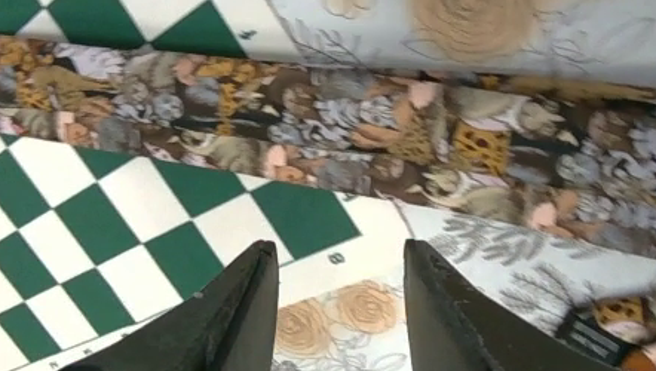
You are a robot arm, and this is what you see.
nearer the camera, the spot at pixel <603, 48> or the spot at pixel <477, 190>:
The spot at pixel <603, 48>.
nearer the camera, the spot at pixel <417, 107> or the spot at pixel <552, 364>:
The spot at pixel <552, 364>.
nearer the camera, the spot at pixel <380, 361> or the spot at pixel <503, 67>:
The spot at pixel <503, 67>.
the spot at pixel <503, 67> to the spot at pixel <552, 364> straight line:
155 mm.
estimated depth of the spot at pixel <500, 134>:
210 mm.
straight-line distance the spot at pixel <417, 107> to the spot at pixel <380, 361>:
133 mm.
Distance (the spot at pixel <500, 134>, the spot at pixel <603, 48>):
42 mm.
